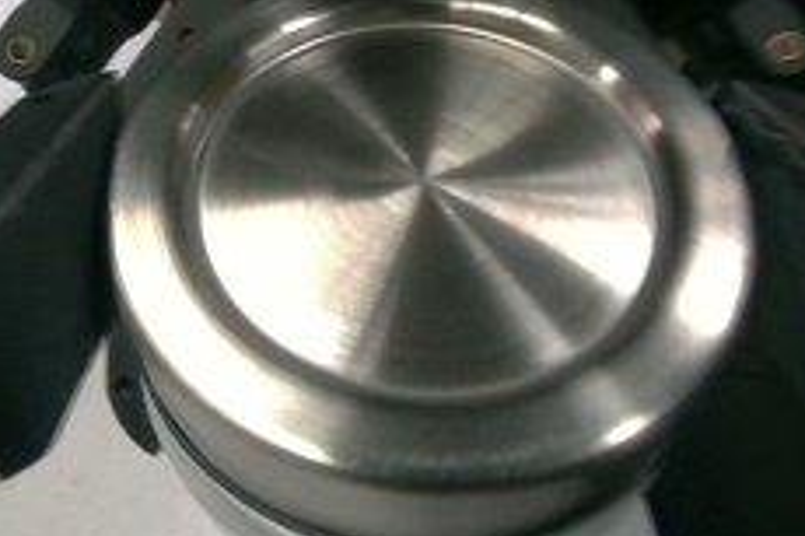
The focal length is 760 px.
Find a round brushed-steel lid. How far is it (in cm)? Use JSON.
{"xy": [435, 239], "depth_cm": 8.1}
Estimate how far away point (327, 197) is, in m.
0.084
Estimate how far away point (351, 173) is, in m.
0.086
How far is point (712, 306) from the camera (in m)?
0.076
